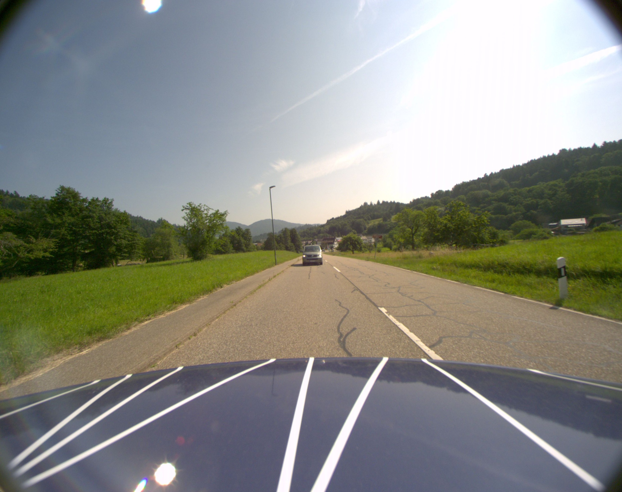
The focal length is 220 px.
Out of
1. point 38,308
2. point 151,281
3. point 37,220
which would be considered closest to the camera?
point 38,308

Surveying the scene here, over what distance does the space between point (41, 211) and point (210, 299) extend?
194ft

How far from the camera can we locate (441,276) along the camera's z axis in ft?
33.2

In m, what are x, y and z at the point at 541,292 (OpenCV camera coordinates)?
(6.26, 1.20, 5.97)

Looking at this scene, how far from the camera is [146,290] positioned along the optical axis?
8451mm

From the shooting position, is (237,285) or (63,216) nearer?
(237,285)

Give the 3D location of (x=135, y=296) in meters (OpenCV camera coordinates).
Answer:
(-6.04, 1.65, 7.47)

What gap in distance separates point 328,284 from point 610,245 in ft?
37.9

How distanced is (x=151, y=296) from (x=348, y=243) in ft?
178

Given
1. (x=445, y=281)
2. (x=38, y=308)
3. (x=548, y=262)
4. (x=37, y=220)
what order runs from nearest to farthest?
(x=38, y=308)
(x=548, y=262)
(x=445, y=281)
(x=37, y=220)

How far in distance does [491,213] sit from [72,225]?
74.8 metres

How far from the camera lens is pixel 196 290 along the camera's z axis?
837cm

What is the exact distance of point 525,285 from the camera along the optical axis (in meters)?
7.14

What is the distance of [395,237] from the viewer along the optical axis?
172 ft

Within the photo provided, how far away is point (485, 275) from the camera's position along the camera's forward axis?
911 centimetres

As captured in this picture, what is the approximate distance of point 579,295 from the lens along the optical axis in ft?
18.2

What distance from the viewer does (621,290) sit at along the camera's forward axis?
5.20 m

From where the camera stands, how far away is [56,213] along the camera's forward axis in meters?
41.8

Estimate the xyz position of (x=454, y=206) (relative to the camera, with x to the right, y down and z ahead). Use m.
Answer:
(23.98, -7.06, 36.85)

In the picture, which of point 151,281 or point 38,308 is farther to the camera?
point 151,281

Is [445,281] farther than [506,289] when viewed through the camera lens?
Yes

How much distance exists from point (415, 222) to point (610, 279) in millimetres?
41800

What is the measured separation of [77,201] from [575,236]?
67.3 metres
